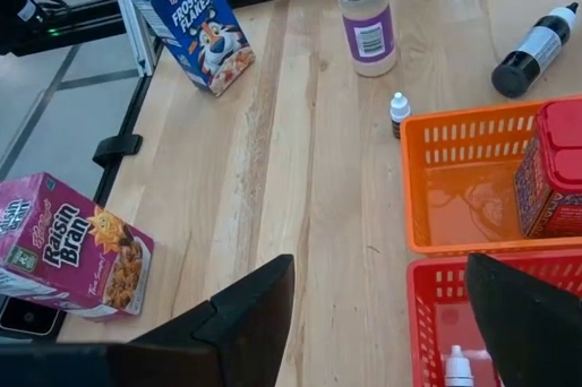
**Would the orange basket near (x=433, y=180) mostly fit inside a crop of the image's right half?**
yes

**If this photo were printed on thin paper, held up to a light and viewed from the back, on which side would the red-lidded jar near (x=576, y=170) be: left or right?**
left

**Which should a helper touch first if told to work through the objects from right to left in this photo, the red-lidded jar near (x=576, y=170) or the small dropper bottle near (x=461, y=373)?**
the red-lidded jar

